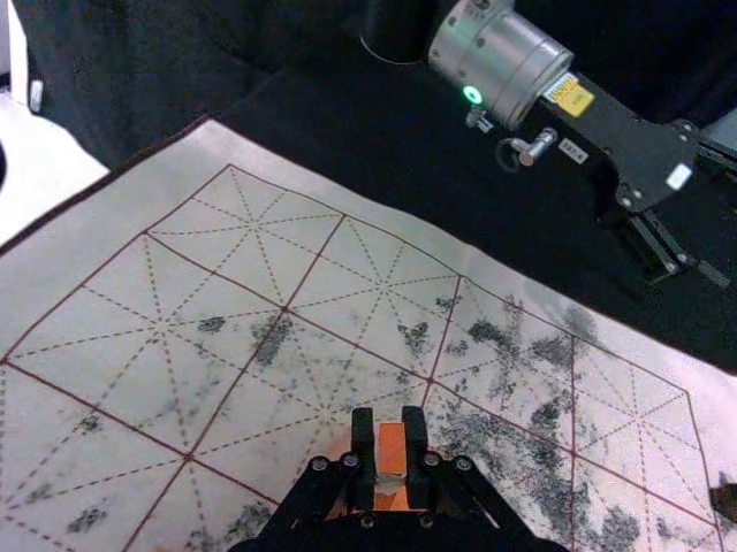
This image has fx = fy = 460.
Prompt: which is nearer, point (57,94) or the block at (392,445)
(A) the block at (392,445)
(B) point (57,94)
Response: A

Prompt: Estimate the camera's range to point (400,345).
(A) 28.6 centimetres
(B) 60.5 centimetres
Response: A

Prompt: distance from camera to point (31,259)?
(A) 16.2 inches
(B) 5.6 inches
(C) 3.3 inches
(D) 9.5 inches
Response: D

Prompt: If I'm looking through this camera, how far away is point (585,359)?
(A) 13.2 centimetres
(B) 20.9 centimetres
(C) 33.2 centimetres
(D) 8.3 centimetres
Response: C

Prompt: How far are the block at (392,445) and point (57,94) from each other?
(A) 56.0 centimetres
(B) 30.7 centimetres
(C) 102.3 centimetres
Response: C

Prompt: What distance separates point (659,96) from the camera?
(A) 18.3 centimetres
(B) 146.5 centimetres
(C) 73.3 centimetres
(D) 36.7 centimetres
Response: C

